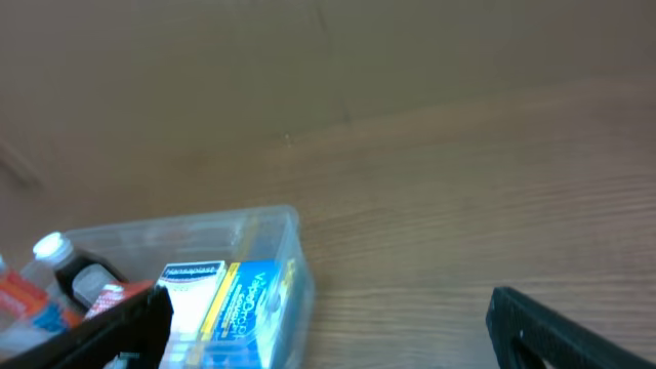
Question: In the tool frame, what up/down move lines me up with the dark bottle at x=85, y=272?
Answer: 7.2 inches down

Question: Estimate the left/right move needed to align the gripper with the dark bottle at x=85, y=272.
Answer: 11.1 inches to the left

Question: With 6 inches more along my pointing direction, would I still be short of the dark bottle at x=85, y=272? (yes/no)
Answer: Yes

